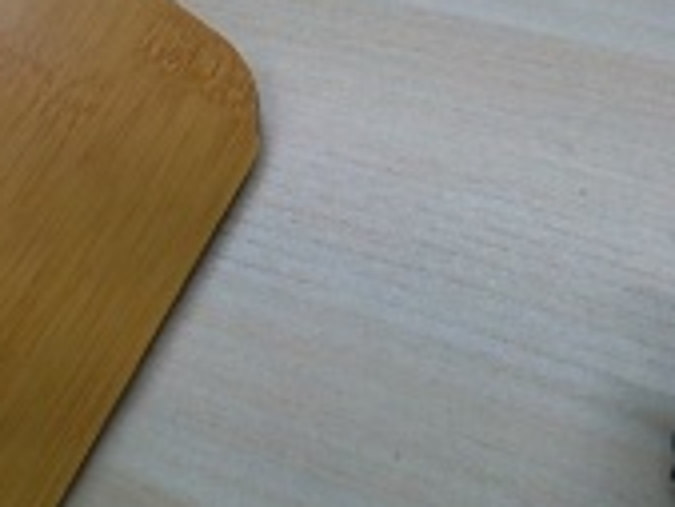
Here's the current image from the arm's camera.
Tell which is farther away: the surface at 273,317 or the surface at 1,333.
surface at 273,317

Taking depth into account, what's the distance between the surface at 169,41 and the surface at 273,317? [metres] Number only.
0.038

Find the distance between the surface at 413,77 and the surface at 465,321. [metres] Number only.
0.039

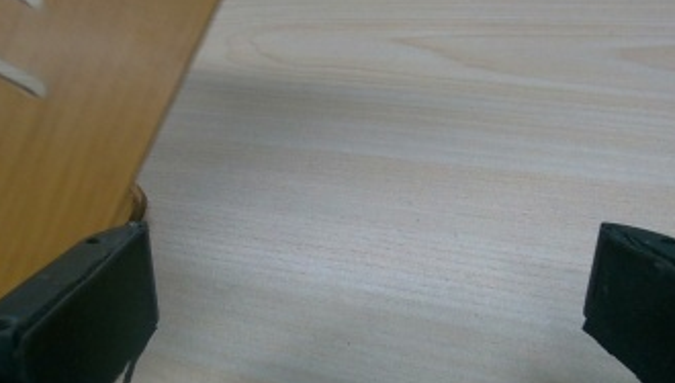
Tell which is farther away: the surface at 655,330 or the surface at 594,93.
surface at 594,93

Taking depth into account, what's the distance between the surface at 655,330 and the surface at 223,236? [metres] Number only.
0.117

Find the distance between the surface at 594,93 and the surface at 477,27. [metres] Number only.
0.059

